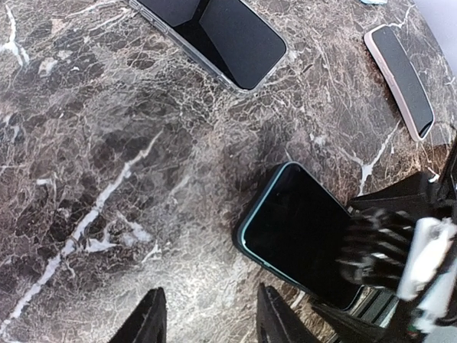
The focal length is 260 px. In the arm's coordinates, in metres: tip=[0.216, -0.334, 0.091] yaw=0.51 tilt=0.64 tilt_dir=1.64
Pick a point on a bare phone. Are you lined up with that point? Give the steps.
Bare phone: pixel (383, 44)
Spot straight below the gripper: (176, 258)
Offset right in the picture ~ 0.243 m
Offset up in the picture ~ 0.213 m
Picture right, in the arm's axes = (cos(yaw), sin(yaw)) = (cos(0.51), sin(0.51)) = (0.873, 0.488)
Picture up, in the arm's axes = (-sin(yaw), cos(yaw)) = (-0.488, 0.873)
Move = offset right * picture right + offset up * picture up = 0.243 * (0.873, 0.488) + 0.213 * (-0.488, 0.873) = (0.108, 0.305) m
Target = tip + move = (0.216, -0.334) + (0.108, 0.305) = (0.324, -0.029) m
Distance to move = sqrt(0.108**2 + 0.305**2) = 0.324 m
Lined up (within 0.02 m)? 0.324 >= 0.02, so no
